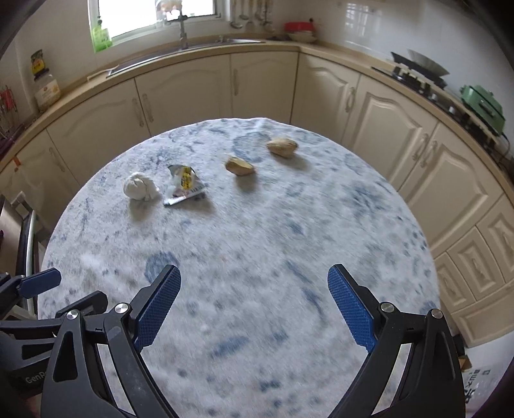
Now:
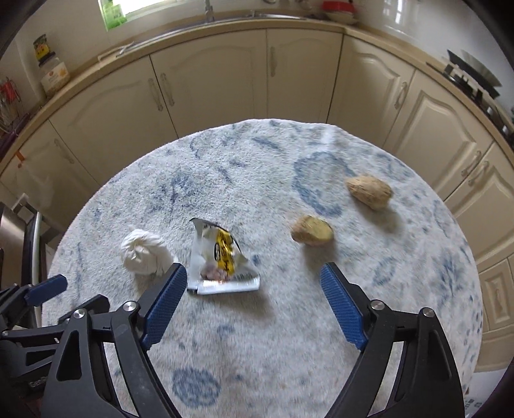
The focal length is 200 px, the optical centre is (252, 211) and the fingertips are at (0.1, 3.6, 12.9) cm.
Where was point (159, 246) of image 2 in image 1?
[149, 179]
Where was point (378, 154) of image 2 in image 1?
[297, 130]
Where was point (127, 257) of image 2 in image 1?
[128, 184]
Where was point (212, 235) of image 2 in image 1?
[180, 172]
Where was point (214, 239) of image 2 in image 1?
[181, 174]
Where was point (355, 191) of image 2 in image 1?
[270, 146]
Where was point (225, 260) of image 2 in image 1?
[186, 183]
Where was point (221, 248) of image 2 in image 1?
[185, 177]
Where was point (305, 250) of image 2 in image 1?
[236, 178]
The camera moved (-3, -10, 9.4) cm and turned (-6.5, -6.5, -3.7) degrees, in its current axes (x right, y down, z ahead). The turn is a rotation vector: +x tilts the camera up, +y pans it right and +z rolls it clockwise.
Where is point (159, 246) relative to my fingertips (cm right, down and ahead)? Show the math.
Match in image 1: (149, 179)
Lens distortion: too large to triangulate
Depth: about 13.8 cm
Right of the camera: about -7.1 cm
Down from the camera: about 2.6 cm
From the fingertips = (right, down, depth) - fingertips = (-7.1, 2.6, 13.8) - (0.1, 3.6, 12.9) = (-7.2, -1.0, 0.9) cm
Would closing now pinch that exact spot? no
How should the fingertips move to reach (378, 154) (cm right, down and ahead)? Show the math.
Match in image 1: (297, 130)
Lens distortion: significant, but it mostly cancels in the depth
Corrected for the turn = (297, 130) rotated by (6.5, 6.5, 3.7) degrees = (331, 103)
Disparity in y = 103 - 154 = -51 px
Pixels from centre = 103 - 211 = -108 px
Depth = (focal length * move down - pixels from centre * move ahead) / disparity = (200 * (-10) - (-108) * 9.4) / (-51) = (-2000 - (-1015.2)) / (-51) = -984.8 / (-51) = 19.3 cm
Right of the camera: about 14.9 cm
Down from the camera: about -6.7 cm
From the fingertips = (right, down, depth) - fingertips = (14.9, -6.7, 19.3) - (0.1, 3.6, 12.9) = (14.8, -10.3, 6.4) cm
Would closing now pinch that exact spot? no
